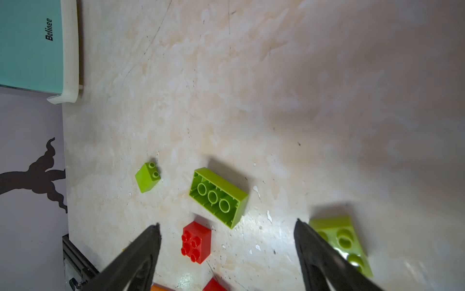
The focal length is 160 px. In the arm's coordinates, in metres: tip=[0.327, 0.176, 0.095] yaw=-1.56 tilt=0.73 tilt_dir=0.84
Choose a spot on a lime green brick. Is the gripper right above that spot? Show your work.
Lime green brick: at (147, 176)
Going straight down, the gripper lands at: (272, 194)
Gap right in the image: about -0.192 m
Gap up in the image: about -0.003 m
Image right, in the arm's axes = (cos(yaw), sin(yaw)) = (cos(-1.56), sin(-1.56)) = (0.011, -1.000)
Image up, in the arm's axes = (-sin(yaw), cos(yaw)) = (1.000, 0.011)
Move = gap right * image right + gap up * image up = -0.192 * (0.011, -1.000) + (-0.003) * (1.000, 0.011) = (-0.005, 0.192) m
Goal = tip + move = (0.327, 0.176) + (-0.005, 0.192) = (0.322, 0.368) m
Length of the move = sqrt((-0.005)^2 + 0.192^2) = 0.192 m
Lined up (within 0.02 m)? 0.192 >= 0.02, so no
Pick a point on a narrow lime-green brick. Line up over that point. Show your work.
Narrow lime-green brick: at (223, 199)
Going straight down, the gripper lands at: (272, 194)
Gap right in the image: about -0.046 m
Gap up in the image: about -0.008 m
Image right, in the arm's axes = (cos(yaw), sin(yaw)) = (cos(-1.56), sin(-1.56)) = (0.011, -1.000)
Image up, in the arm's axes = (-sin(yaw), cos(yaw)) = (1.000, 0.011)
Move = gap right * image right + gap up * image up = -0.046 * (0.011, -1.000) + (-0.008) * (1.000, 0.011) = (-0.009, 0.046) m
Goal = tip + move = (0.327, 0.176) + (-0.009, 0.046) = (0.318, 0.222) m
Length of the move = sqrt((-0.009)^2 + 0.046^2) = 0.047 m
Already lined up (within 0.02 m)? 0.047 >= 0.02, so no
